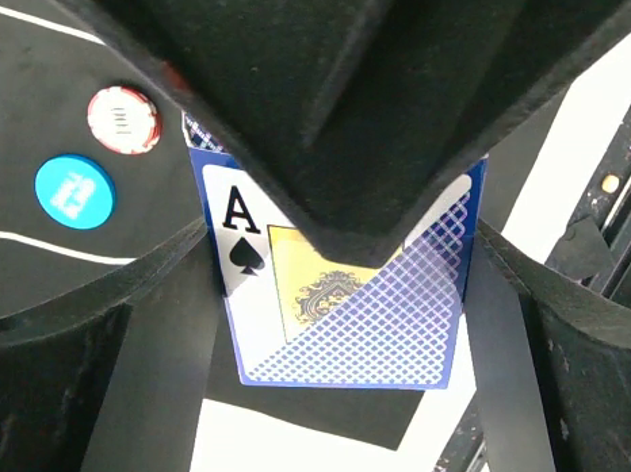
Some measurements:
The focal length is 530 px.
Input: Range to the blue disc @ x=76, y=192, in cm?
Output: 33.4
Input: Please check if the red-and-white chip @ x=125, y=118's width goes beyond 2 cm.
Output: Yep.
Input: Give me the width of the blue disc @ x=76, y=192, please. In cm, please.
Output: 5.1
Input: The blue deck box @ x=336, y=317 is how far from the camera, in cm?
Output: 13.8
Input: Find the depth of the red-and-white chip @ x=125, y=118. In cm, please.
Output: 30.7
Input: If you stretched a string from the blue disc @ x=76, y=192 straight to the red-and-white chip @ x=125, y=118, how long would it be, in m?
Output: 0.068
